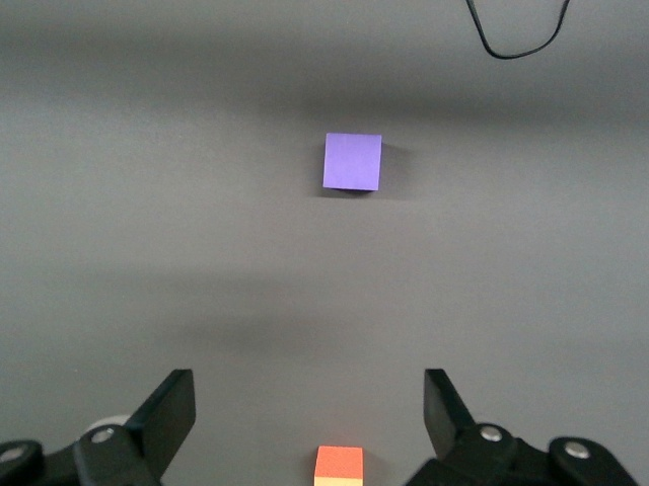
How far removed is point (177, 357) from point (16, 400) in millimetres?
258

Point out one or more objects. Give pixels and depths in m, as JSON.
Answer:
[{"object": "purple block", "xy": [351, 161], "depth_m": 0.435}, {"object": "orange block", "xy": [339, 467], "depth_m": 0.503}]

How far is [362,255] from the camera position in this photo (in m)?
0.506

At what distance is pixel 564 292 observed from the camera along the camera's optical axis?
0.493 metres

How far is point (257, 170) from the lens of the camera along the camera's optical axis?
501 millimetres

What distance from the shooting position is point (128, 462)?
94mm

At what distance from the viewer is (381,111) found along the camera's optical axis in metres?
0.481

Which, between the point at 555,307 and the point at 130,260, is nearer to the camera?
the point at 555,307

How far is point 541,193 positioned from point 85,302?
2.030ft

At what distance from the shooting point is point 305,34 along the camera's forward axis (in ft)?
1.563

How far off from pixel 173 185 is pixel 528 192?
45.0cm

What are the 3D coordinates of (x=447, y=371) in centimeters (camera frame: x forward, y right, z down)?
(51.7, 15.9, 16.7)

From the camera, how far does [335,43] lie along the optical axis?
1.559 ft

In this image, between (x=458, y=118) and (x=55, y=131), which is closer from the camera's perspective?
(x=458, y=118)

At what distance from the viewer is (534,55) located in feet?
1.512

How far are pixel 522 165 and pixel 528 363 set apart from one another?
0.839 feet

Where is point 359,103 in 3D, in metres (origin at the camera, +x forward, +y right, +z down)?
(0.482, 0.040, -0.174)

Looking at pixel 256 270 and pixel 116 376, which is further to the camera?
pixel 116 376
